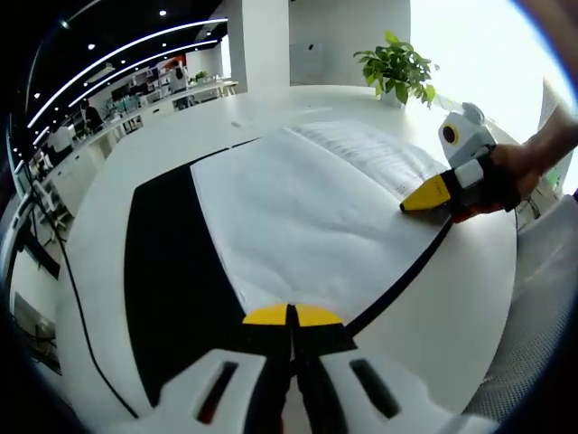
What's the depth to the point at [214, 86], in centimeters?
Approximately 182.3 centimeters.

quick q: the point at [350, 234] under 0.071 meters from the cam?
No.

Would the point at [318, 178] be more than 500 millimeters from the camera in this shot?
No.

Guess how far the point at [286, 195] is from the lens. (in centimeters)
Approximately 20.3 centimeters.

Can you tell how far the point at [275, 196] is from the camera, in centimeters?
Approximately 20.3 centimeters.

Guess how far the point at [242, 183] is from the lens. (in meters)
Approximately 0.225 meters.

